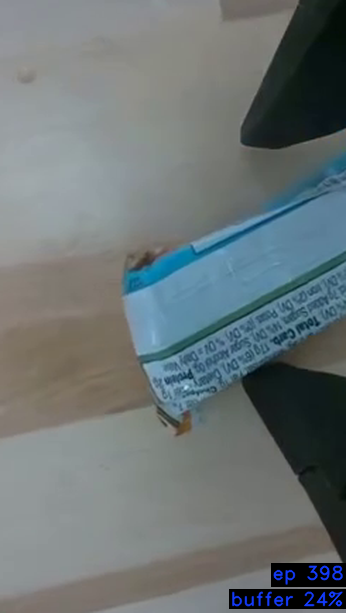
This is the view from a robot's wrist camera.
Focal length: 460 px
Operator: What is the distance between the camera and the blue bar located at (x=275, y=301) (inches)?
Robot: 3.8
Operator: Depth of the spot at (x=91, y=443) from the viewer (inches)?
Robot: 4.4
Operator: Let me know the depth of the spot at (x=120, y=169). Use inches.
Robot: 4.4
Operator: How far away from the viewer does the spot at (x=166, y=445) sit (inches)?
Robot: 4.4
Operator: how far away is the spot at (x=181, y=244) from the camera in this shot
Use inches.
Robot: 4.4
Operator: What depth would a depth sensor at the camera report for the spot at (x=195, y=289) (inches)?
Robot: 3.7
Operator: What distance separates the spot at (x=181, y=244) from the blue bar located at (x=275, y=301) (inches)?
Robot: 1.2
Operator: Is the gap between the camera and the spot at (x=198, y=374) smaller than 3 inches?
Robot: no
